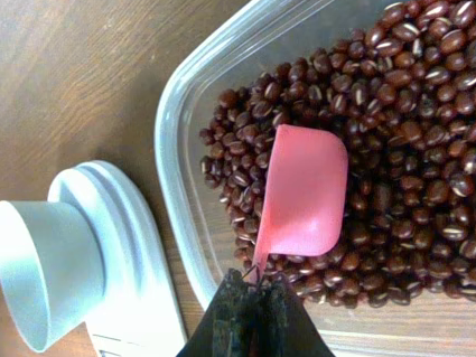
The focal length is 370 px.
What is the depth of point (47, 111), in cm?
42.2
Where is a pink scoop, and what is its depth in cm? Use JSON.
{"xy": [302, 209], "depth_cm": 10.8}
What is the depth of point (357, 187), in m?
0.126
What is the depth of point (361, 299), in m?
0.123
